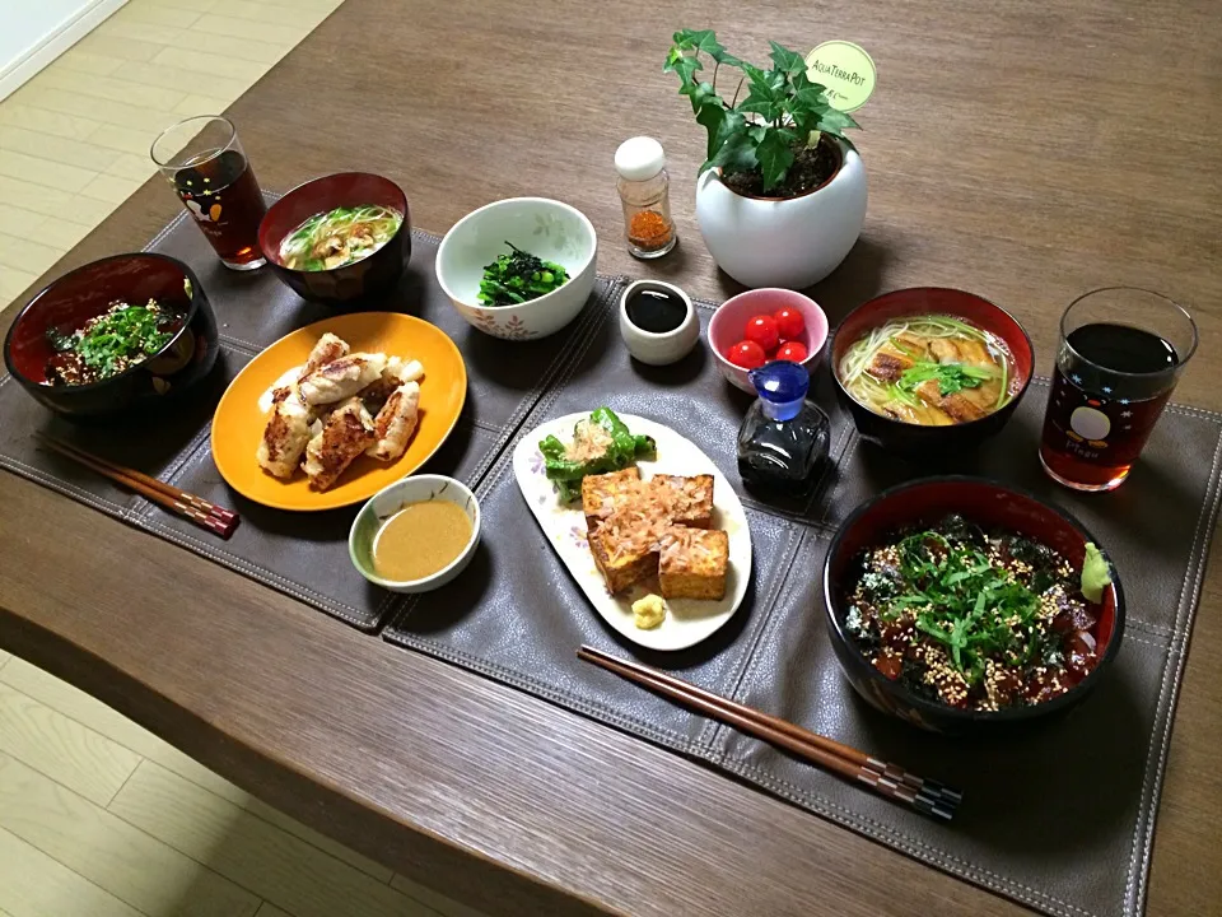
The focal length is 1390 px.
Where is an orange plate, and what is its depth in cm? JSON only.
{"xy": [363, 470], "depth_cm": 88.4}
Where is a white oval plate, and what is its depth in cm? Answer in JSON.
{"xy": [582, 563], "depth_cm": 80.2}
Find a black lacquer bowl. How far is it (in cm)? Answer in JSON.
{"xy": [984, 515], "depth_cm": 74.0}
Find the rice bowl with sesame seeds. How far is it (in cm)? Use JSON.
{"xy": [969, 604], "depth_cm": 70.6}
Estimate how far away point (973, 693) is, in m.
0.682
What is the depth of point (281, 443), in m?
0.878
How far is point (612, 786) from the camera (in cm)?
72.2
